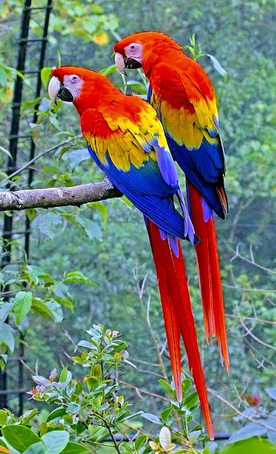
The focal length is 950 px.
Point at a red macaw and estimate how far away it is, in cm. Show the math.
Location: (147, 191)
Edges: (92, 71), (212, 437)
Span in the image = √((212 - 92)² + (437 - 71)²) = 385 px
Physical span ≈ 80.0 cm
Depth = focal length · physical span / span in the image = 950 · 80.0 / 385 = 197.4 cm
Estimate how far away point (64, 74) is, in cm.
207.4
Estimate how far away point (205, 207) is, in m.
2.045
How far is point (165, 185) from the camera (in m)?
1.948
